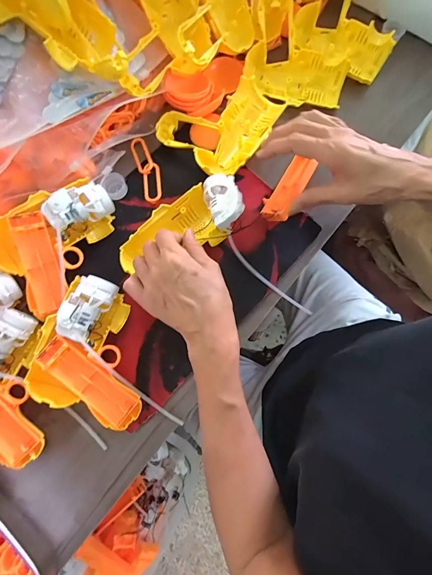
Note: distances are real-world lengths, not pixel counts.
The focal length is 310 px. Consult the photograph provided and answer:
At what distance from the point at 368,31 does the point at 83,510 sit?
0.670 metres

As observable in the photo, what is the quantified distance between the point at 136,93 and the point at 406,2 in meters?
0.367

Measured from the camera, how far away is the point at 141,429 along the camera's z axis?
0.333 meters

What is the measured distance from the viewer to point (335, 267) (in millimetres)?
584

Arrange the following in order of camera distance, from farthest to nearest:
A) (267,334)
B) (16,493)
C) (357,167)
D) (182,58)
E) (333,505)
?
(267,334) > (182,58) > (16,493) > (357,167) > (333,505)

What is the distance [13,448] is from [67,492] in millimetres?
74

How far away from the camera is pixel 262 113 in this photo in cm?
39.6

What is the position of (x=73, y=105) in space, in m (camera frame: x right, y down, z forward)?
(-0.159, -0.203, 0.342)

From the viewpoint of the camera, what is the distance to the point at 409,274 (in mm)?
621

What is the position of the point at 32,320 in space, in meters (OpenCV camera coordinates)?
(-0.201, 0.036, 0.338)

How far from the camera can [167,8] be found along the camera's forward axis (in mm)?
374

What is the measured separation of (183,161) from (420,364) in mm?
346

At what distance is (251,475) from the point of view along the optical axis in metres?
0.274

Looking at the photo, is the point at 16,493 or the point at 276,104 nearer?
the point at 16,493

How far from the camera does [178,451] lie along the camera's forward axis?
53.1 centimetres

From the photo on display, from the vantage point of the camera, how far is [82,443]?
1.095 feet

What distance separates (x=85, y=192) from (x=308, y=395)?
0.324 meters

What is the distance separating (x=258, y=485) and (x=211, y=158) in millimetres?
361

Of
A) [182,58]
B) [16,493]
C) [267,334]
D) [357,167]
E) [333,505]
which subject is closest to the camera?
[333,505]

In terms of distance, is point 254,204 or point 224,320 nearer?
point 224,320

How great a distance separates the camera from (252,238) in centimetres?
37.6

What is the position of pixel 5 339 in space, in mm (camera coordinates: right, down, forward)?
(-219, 54, 320)

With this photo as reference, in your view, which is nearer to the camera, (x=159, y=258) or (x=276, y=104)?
(x=159, y=258)
